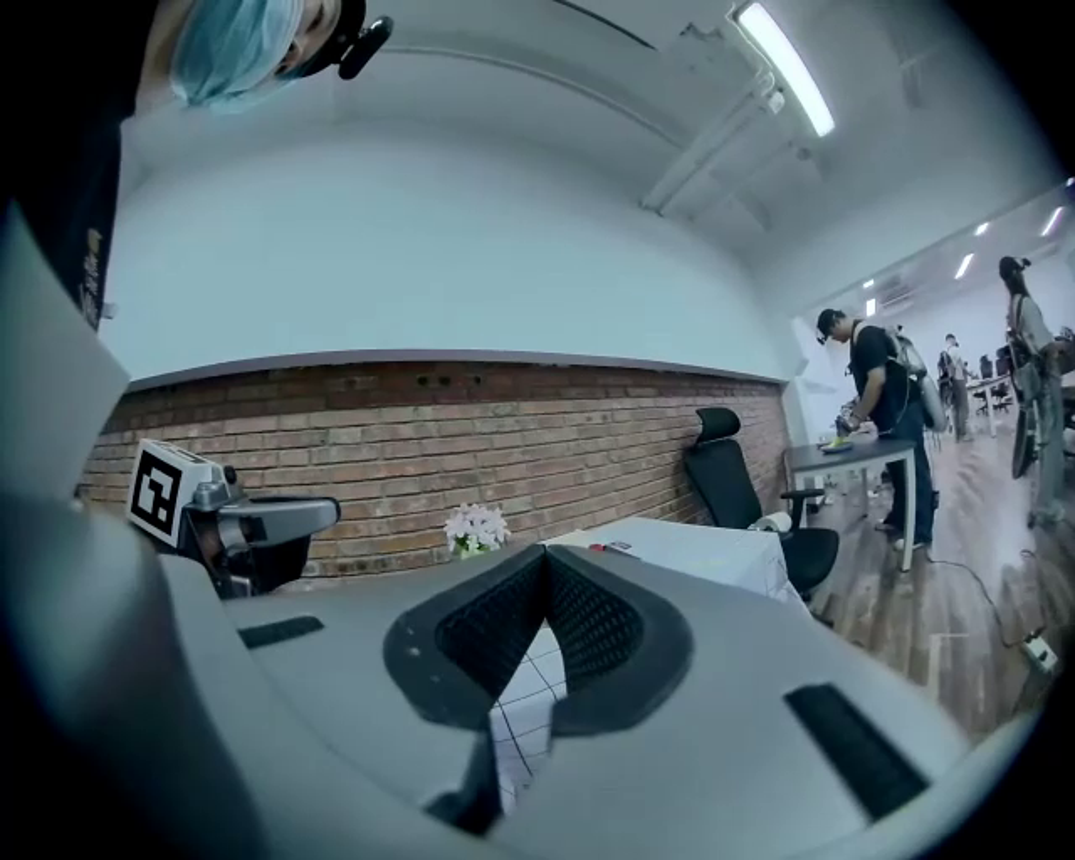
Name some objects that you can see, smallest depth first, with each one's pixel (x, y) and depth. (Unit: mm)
1. white flower bouquet: [471, 529]; 637 mm
2. black office chair: [714, 464]; 1191 mm

